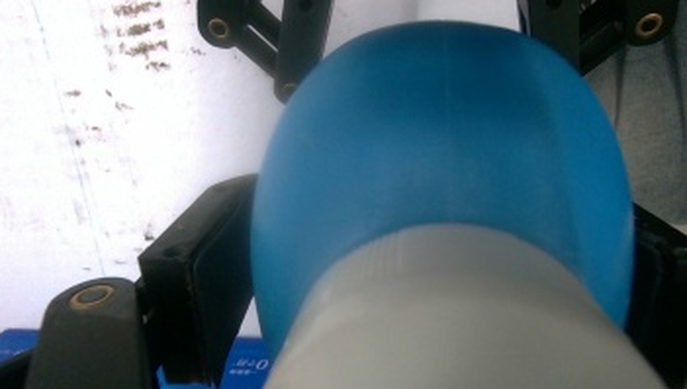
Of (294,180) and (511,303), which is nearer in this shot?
(511,303)

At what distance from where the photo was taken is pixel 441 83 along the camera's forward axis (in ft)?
0.221

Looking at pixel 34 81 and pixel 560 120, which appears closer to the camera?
pixel 560 120

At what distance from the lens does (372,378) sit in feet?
0.138

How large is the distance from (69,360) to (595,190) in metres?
0.080

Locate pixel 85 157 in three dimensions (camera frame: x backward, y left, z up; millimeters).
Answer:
(-285, 169, 24)

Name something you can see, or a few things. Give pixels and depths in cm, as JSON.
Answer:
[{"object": "white cap", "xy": [458, 343], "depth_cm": 4.3}]

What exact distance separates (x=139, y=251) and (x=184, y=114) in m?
0.106

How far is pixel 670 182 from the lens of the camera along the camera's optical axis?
0.352 m

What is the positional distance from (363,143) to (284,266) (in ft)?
0.079

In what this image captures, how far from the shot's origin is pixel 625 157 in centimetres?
35.2

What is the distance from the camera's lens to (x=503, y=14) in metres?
0.229

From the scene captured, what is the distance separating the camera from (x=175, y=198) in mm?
288

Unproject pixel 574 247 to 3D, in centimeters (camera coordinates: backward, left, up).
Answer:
(-6.2, -3.5, -0.8)

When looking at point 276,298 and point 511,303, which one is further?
point 276,298

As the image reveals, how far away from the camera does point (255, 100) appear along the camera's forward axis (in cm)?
26.0

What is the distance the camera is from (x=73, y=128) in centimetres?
27.9

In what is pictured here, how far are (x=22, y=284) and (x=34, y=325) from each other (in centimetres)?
3.6
